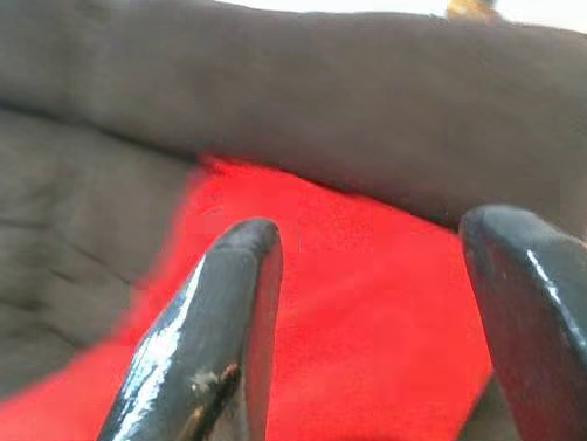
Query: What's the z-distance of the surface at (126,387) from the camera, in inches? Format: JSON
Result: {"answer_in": 2.3}
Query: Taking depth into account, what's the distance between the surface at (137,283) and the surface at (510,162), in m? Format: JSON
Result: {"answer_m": 0.463}
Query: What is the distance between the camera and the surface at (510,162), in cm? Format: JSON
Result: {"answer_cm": 40.7}
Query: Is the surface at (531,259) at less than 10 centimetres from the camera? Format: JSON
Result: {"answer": true}
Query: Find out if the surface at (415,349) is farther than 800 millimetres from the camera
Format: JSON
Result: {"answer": false}
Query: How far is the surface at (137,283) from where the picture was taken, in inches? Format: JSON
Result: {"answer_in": 24.2}
